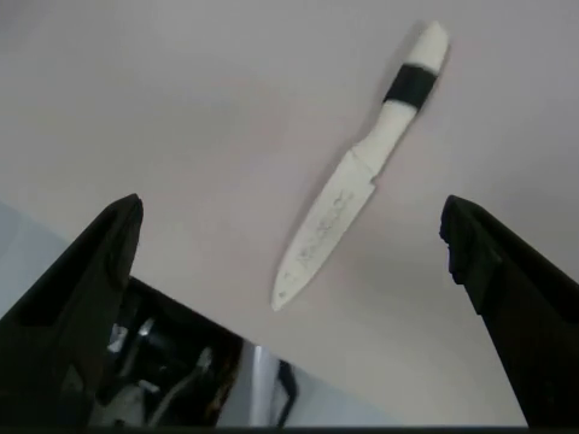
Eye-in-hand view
distance between the surface at (233,124) and the surface at (411,150): 11.3 cm
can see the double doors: false
knife pixel: (358,163)
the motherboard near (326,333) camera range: no motherboard in view
